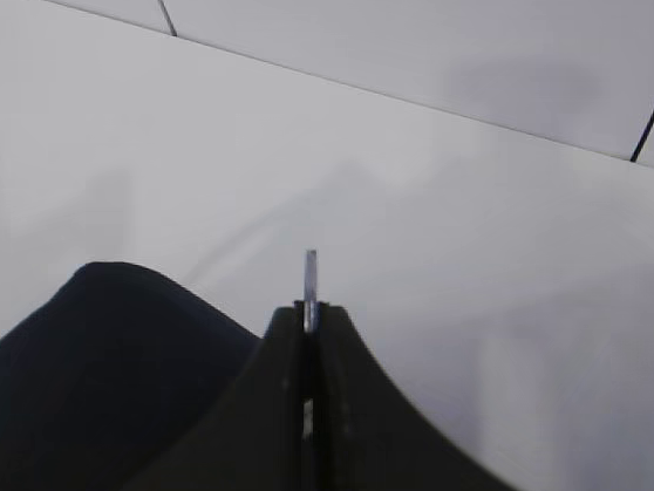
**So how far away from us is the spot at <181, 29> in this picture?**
52.5 centimeters

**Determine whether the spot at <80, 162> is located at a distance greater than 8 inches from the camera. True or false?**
true

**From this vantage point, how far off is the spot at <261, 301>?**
36.8 centimeters

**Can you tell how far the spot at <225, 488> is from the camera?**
6.3 centimeters

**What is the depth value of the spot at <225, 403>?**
8.2 centimeters

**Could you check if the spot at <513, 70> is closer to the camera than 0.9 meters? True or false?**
true

